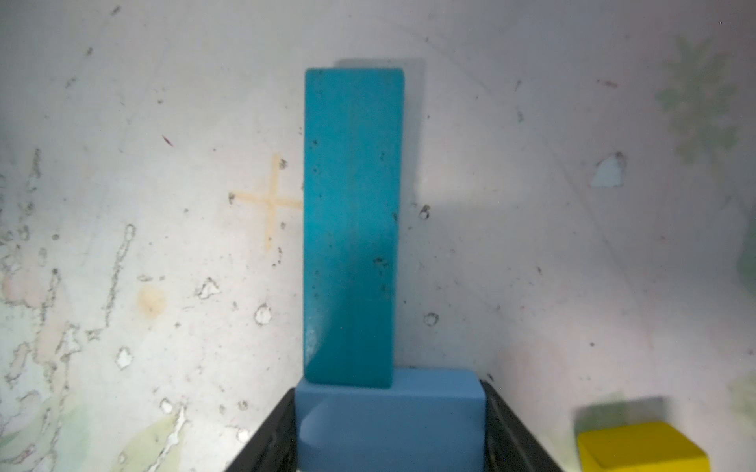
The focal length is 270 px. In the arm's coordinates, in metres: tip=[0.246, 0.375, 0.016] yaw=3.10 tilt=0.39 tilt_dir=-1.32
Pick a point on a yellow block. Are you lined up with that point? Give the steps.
Yellow block: pixel (639, 448)
Going straight down, the gripper lands at: (392, 387)
Gap right in the picture ≈ 0.078 m
Gap up in the picture ≈ -0.010 m
Picture right, in the arm's axes = (cos(yaw), sin(yaw)) = (cos(3.10), sin(3.10)) = (-0.999, 0.042)
Picture up, in the arm's axes = (-sin(yaw), cos(yaw)) = (-0.042, -0.999)
Move = gap right × picture right + gap up × picture up = 0.078 × (-0.999, 0.042) + (-0.010) × (-0.042, -0.999) = (-0.078, 0.013) m
Target = tip + move = (0.246, 0.375) + (-0.078, 0.013) = (0.168, 0.388) m
Length of the move = √((-0.078)² + 0.013²) = 0.079 m
Lined up (within 0.02 m)? 0.079 ≥ 0.02, so no
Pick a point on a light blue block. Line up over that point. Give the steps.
Light blue block: pixel (342, 163)
Going straight down, the gripper lands at: (392, 387)
Gap right in the picture ≈ -0.014 m
Gap up in the picture ≈ 0.072 m
Picture right, in the arm's axes = (cos(yaw), sin(yaw)) = (cos(3.10), sin(3.10)) = (-0.999, 0.042)
Picture up, in the arm's axes = (-sin(yaw), cos(yaw)) = (-0.042, -0.999)
Move = gap right × picture right + gap up × picture up = -0.014 × (-0.999, 0.042) + 0.072 × (-0.042, -0.999) = (0.011, -0.073) m
Target = tip + move = (0.246, 0.375) + (0.011, -0.073) = (0.257, 0.302) m
Length of the move = √(0.011² + (-0.073)²) = 0.074 m
Lined up to begin with (within 0.02 m)? 0.074 ≥ 0.02, so no
